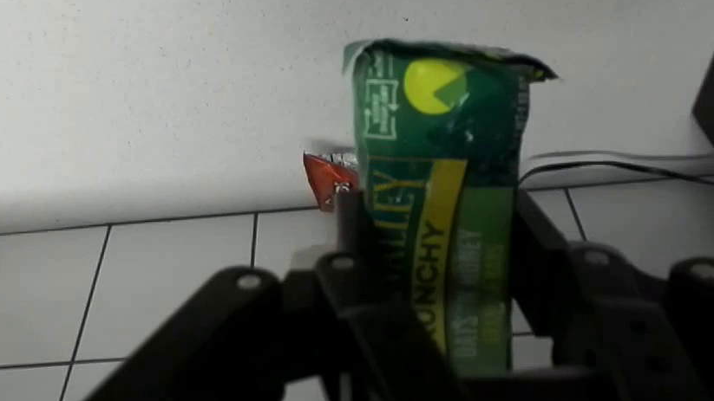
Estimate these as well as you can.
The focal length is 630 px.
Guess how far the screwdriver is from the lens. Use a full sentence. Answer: I can't answer that: there isn't a screwdriver in the photo.
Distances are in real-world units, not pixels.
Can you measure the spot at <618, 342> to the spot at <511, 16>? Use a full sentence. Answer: In the real scene, the spot at <618, 342> and the spot at <511, 16> are separated by 23.2 inches, point to point.
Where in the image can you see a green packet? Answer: <442, 117>
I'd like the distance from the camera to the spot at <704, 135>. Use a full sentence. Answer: Measured from the camera, the spot at <704, 135> is 30.7 inches away.
